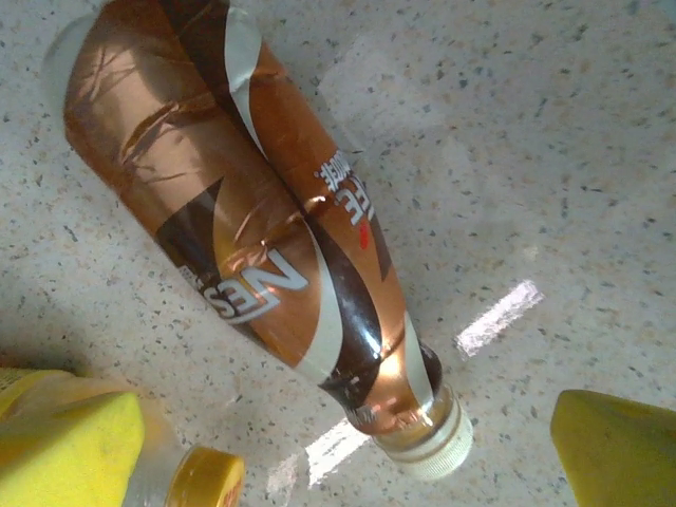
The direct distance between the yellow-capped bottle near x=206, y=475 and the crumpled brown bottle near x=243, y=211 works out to 10.4 centimetres.
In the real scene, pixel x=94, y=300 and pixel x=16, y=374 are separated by 3.8 centimetres, point to point.
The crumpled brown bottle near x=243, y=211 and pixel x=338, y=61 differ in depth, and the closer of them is the crumpled brown bottle near x=243, y=211.
